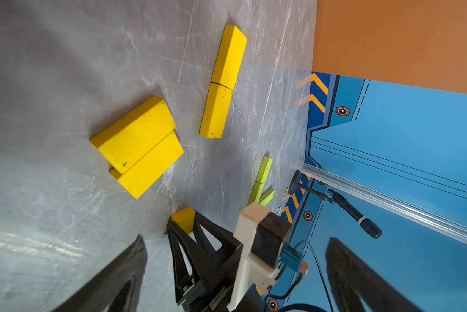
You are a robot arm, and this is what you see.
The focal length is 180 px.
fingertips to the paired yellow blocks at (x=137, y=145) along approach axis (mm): 70
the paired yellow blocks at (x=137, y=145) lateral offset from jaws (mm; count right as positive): -81
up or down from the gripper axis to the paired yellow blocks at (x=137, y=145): up
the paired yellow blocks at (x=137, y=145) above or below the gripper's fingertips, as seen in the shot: above
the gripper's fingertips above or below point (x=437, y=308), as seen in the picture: above
